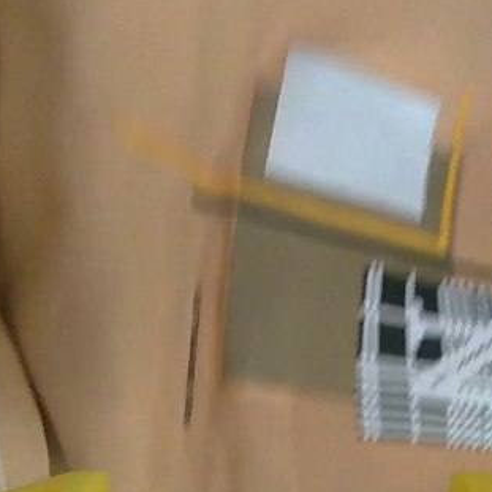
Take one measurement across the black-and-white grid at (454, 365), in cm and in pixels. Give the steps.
Actual size: about 5.9 cm
Edges: (448, 445), (462, 281)
Size in the image = sqrt((462 - 448)^2 + (445 - 281)^2) = 165 px
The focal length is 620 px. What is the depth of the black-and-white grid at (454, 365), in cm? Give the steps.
Depth = focal length * actual size / size in the image = 620 * 5.9 / 165 = 22.2 cm
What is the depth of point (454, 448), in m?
0.20
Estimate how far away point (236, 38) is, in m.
0.20
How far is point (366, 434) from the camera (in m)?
0.20
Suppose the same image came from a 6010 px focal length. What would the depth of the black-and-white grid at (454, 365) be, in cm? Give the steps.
Depth = focal length * actual size / size in the image = 6010 * 5.9 / 165 = 214.9 cm
